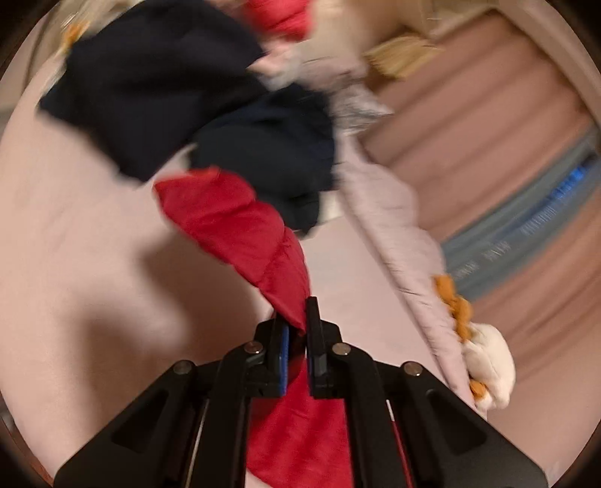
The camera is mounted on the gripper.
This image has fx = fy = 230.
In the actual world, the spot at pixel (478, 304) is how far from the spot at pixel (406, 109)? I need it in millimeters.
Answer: 1265
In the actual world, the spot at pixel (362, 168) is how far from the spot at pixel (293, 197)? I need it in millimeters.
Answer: 571
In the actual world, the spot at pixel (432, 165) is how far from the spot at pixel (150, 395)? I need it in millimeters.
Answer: 1428
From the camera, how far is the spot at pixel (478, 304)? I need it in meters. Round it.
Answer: 1.07
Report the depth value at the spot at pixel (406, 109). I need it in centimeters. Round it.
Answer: 110
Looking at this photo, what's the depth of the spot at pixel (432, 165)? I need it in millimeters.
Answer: 1115
